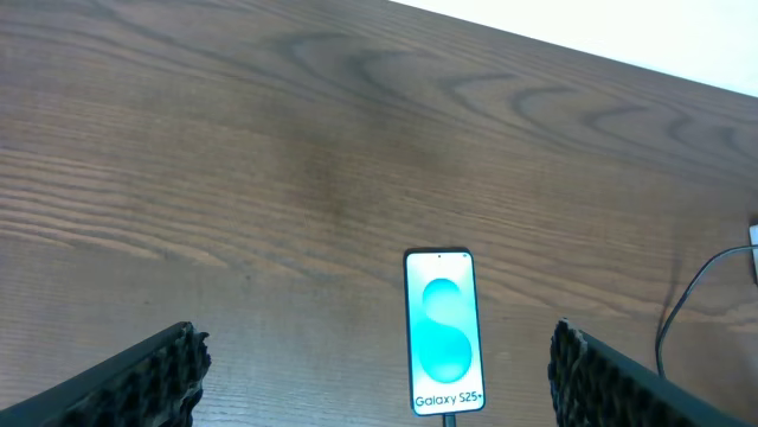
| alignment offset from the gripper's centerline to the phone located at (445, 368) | 6.3 centimetres to the right, 23.2 centimetres down |
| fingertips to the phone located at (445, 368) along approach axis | 20.3 centimetres |
